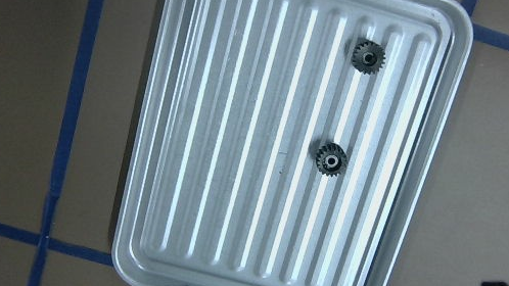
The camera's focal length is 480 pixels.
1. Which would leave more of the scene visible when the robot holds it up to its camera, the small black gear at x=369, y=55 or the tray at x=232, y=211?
the small black gear
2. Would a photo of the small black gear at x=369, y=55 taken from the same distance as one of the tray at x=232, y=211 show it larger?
no
